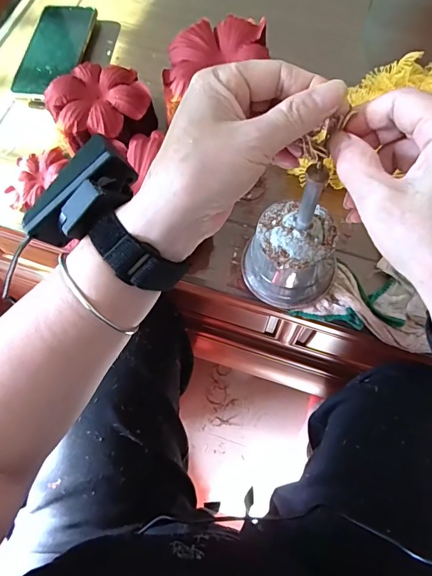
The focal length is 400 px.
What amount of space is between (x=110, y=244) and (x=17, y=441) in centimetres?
14.4

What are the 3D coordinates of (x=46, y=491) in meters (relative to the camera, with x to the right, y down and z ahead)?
(-0.170, 0.204, 0.405)

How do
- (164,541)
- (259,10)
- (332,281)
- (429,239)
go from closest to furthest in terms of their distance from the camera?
(429,239) → (164,541) → (332,281) → (259,10)

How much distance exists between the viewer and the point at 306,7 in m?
0.68

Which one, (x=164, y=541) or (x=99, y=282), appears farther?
(x=164, y=541)

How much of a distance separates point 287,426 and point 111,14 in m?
0.77

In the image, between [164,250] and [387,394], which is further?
[387,394]

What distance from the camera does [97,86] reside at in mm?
428

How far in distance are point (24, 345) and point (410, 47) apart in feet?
2.64

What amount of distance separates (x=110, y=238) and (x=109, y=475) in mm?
282

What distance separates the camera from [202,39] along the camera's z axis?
1.311ft

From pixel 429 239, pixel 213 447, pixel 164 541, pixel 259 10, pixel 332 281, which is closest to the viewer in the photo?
pixel 429 239

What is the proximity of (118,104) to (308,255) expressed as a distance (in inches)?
10.03

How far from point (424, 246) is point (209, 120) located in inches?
4.90

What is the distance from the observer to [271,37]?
70.1 cm

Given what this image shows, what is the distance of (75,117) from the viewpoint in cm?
41.0

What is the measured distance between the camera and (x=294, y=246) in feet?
1.08

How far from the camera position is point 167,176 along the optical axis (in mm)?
207

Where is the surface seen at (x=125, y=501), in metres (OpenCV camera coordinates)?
(-0.090, 0.213, 0.401)

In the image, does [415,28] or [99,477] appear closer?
[99,477]

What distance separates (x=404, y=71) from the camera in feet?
1.34

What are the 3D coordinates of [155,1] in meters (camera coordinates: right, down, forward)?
(-0.085, -0.400, 0.563)

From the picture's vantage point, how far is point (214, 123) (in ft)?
0.69
